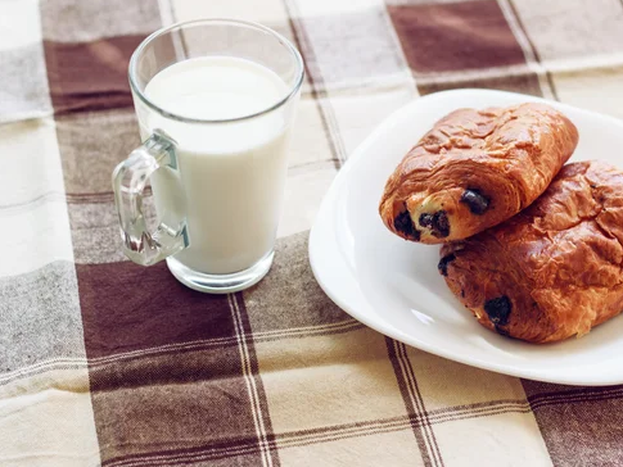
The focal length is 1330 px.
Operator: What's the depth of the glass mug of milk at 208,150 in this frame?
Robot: Approximately 58.7 cm.
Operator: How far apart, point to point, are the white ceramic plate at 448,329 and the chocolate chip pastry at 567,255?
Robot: Approximately 6.6 cm.
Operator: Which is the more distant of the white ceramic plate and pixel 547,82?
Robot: Pixel 547,82.
